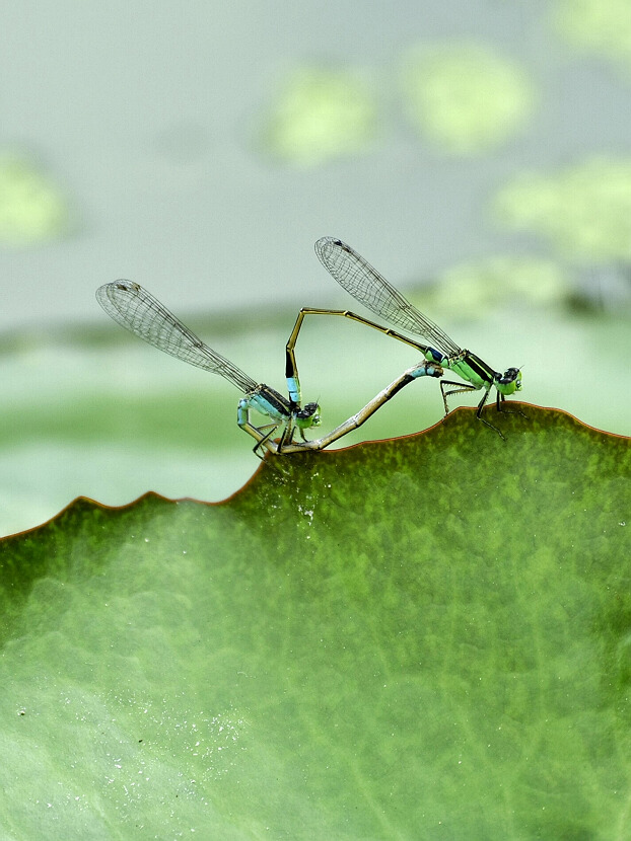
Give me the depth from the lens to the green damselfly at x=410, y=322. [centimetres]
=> 9.9 centimeters
